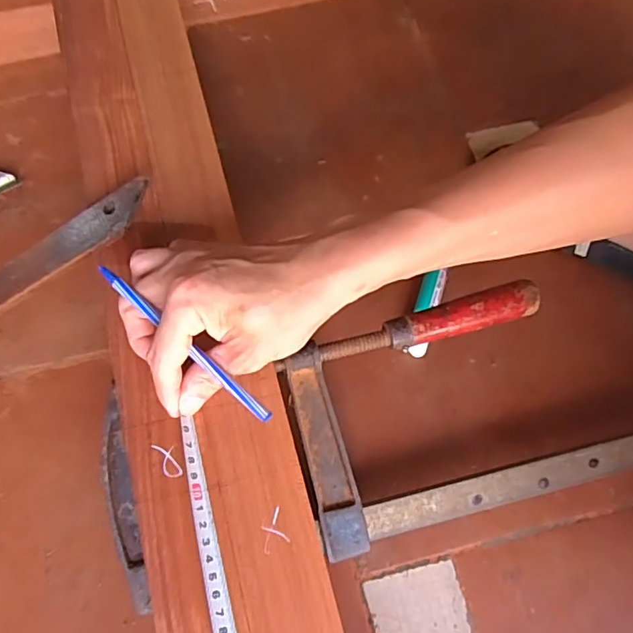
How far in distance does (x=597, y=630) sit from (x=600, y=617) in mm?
10

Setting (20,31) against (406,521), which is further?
(20,31)

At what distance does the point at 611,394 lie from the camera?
478 millimetres

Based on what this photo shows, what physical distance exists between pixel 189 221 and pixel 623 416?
1.263ft

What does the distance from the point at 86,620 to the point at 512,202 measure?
394mm

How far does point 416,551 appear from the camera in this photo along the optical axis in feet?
1.316

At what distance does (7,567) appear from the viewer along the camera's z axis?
14.34 inches

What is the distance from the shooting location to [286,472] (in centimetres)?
32.3

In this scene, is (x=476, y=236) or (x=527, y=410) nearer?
(x=476, y=236)

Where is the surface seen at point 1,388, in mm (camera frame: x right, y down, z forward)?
(-269, 62, 422)

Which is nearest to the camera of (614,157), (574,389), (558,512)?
(614,157)

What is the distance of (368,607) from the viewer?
37.9cm

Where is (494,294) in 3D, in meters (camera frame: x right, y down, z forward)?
(0.127, -0.012, 0.409)

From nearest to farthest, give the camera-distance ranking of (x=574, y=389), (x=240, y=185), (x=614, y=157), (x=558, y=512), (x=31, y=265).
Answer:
(x=614, y=157), (x=31, y=265), (x=558, y=512), (x=574, y=389), (x=240, y=185)

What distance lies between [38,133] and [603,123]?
0.495 m

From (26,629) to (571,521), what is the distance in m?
0.428

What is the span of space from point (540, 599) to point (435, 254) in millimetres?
287

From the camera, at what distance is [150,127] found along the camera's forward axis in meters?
0.429

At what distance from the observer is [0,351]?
0.440 m

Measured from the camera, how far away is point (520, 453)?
42.8 centimetres

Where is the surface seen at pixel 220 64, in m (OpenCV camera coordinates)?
(-0.106, -0.258, 0.594)

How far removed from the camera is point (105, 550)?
0.379m

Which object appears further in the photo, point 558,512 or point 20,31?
point 20,31
